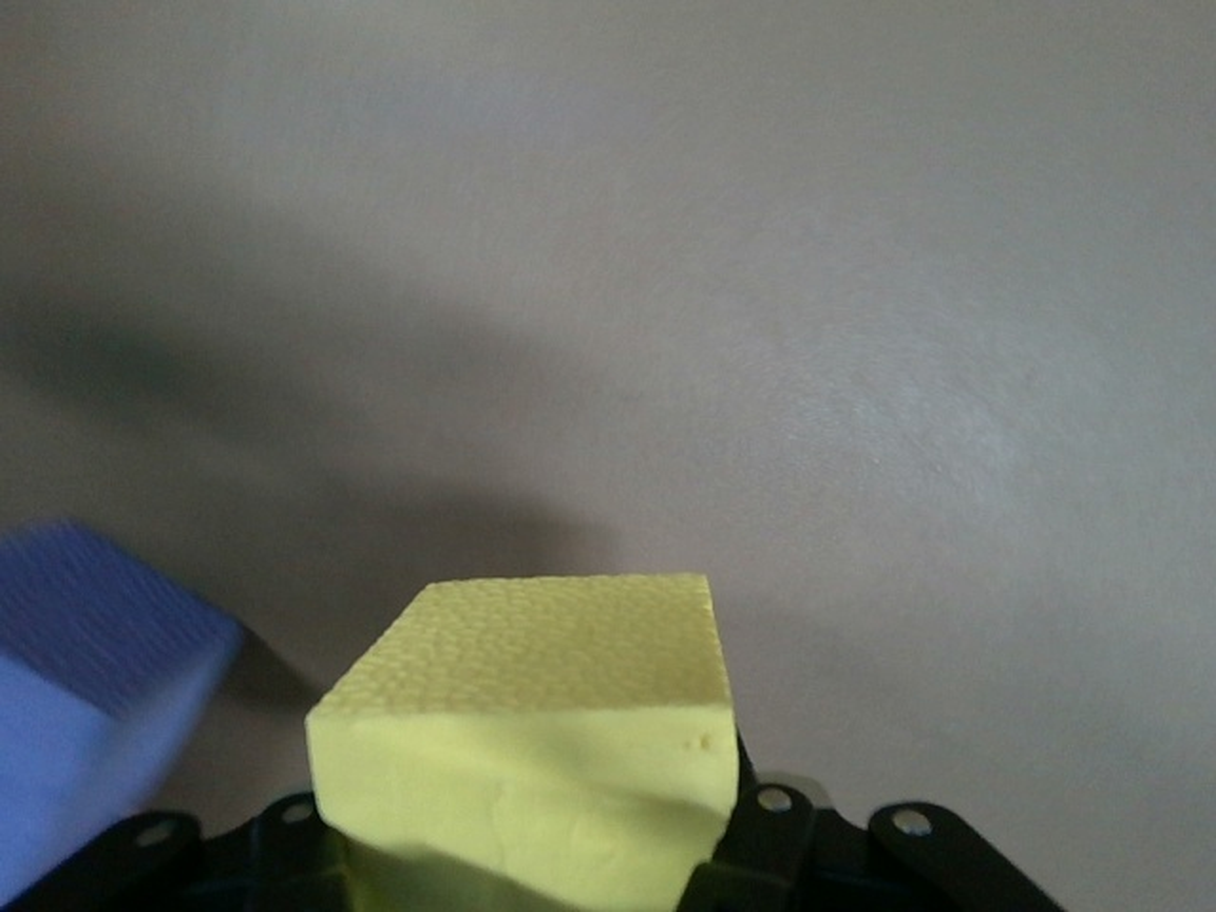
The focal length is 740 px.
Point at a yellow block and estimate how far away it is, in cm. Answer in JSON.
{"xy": [525, 751], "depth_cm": 10.1}
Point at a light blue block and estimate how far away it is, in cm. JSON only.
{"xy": [116, 656], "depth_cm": 17.3}
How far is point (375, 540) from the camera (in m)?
0.21
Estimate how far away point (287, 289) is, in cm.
20.3
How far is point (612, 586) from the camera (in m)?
0.15
